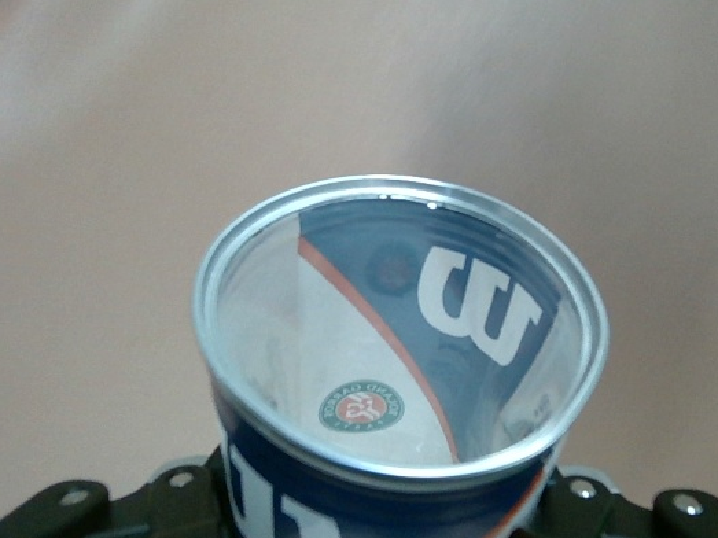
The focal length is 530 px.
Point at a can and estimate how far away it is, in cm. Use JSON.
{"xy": [402, 336], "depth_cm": 15.5}
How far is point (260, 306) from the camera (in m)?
0.13
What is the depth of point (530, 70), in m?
0.37
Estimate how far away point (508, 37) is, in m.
0.37
